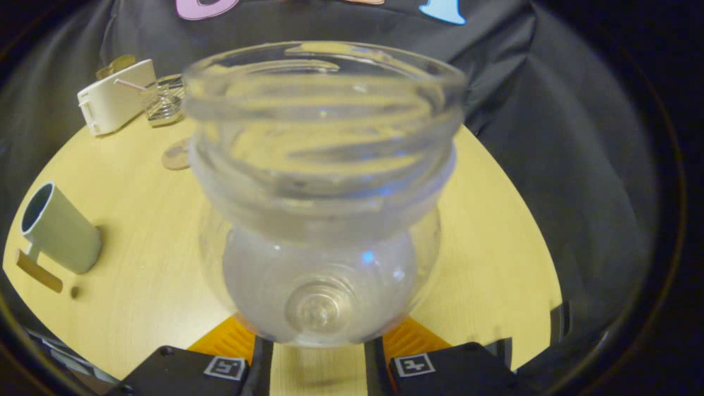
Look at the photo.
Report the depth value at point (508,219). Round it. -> 0.30 m
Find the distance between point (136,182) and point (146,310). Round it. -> 0.22 m
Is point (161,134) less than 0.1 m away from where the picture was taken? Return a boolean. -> false
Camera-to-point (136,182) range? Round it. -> 0.23 m
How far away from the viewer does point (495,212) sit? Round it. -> 0.31 m
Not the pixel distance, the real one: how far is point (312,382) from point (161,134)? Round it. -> 0.50 m
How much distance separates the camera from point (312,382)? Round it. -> 0.13 m
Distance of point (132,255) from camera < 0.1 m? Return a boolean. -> false
